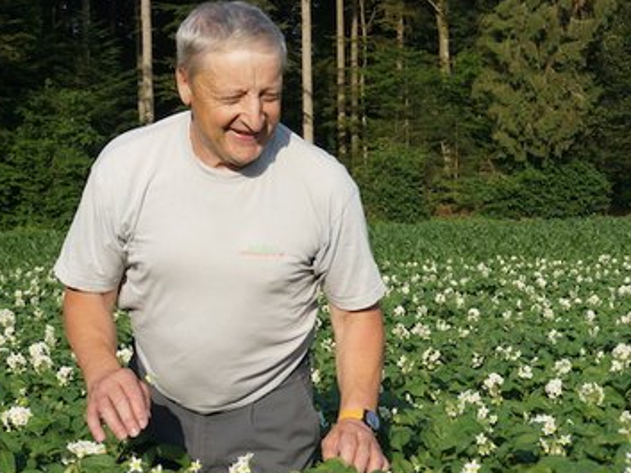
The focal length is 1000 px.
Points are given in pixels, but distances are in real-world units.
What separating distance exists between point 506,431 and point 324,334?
198 inches

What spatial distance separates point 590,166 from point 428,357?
3178cm

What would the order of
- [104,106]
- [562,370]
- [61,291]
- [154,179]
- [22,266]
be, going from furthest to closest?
1. [104,106]
2. [22,266]
3. [61,291]
4. [562,370]
5. [154,179]

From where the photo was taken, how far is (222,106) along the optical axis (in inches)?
121

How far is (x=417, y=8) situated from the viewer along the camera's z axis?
45585mm

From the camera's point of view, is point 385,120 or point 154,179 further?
point 385,120

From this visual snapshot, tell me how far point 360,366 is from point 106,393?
33.0 inches

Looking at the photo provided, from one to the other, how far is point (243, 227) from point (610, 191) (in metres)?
36.6

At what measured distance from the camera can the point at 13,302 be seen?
1242cm

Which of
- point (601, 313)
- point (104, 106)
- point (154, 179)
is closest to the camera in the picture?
point (154, 179)

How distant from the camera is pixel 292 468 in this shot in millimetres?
3572

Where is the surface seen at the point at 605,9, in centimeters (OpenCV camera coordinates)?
(1053, -827, 3559)

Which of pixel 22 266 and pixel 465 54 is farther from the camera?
pixel 465 54

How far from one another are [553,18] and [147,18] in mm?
14333

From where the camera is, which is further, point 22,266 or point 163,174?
point 22,266

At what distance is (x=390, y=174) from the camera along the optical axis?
36.1m

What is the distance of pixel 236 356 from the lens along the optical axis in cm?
339

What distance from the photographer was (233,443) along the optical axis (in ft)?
11.5

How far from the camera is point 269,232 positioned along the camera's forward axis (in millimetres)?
3235

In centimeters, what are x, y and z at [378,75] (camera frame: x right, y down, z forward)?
(271, -696, 4295)

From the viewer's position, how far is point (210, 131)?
3125 mm

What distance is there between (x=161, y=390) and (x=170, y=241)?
1.97 feet

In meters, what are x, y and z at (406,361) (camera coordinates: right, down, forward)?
(0.62, 0.85, 6.79)
